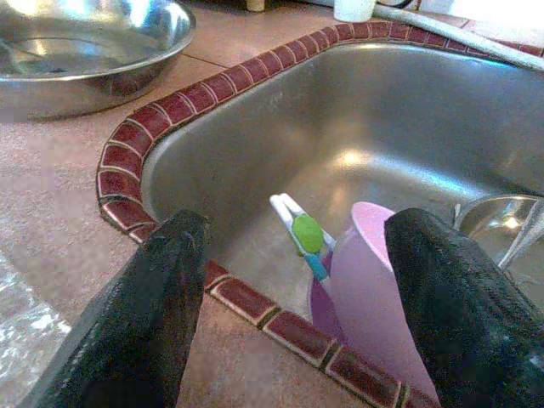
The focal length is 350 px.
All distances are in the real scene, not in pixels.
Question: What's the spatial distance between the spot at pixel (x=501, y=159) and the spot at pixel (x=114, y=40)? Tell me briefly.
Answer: Roughly 35.3 cm.

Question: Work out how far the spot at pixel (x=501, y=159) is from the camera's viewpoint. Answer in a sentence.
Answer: I'd say 32.8 cm.

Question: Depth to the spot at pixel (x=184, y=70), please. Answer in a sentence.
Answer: Its depth is about 23.9 cm.

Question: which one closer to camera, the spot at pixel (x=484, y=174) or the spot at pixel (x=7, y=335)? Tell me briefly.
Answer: Looks like the spot at pixel (x=7, y=335).

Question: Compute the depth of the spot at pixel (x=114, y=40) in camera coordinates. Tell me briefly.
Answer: Somewhere near 25.0 cm.

